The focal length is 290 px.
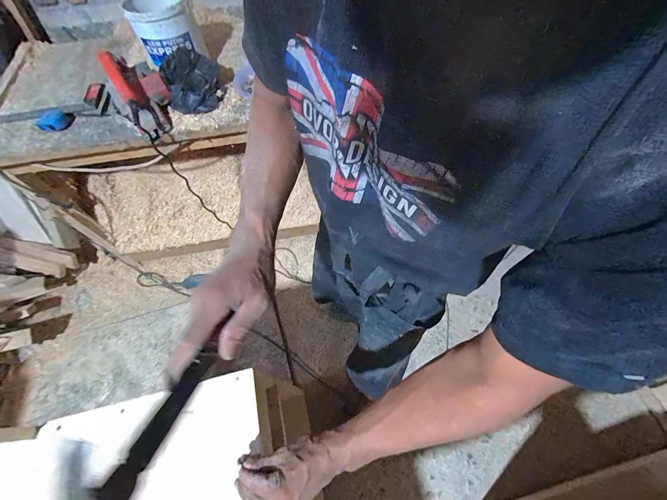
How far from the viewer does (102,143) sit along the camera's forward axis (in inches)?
31.25

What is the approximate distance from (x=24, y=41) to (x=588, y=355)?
69.66 inches

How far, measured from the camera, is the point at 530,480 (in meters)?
1.038

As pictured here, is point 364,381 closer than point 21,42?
Yes

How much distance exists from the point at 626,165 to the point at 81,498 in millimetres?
376

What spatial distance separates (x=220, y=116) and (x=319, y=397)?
42.51 inches

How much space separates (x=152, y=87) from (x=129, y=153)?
0.194 meters

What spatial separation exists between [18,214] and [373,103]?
1.773 metres

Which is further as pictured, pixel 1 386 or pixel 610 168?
pixel 1 386

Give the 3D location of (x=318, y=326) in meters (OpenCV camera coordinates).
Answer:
(-0.067, 0.352, 1.318)

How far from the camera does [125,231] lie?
123.1 centimetres

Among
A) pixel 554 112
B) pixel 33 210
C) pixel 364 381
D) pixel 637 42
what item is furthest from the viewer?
pixel 33 210

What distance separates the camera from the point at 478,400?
0.283 metres

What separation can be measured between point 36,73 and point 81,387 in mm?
1178

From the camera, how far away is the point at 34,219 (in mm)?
1343

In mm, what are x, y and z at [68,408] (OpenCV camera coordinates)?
(-1053, 628, 1141)

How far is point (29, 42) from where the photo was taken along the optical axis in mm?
1053

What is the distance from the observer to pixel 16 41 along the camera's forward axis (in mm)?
1047

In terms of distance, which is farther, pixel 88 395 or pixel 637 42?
pixel 88 395

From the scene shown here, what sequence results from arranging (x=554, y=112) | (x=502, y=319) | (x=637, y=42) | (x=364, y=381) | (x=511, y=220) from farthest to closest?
1. (x=364, y=381)
2. (x=502, y=319)
3. (x=511, y=220)
4. (x=554, y=112)
5. (x=637, y=42)

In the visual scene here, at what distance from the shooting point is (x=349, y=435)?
0.368 meters

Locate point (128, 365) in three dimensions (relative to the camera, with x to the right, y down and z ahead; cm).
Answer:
(-87.6, 49.7, 123.0)

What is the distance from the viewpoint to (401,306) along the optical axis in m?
0.473
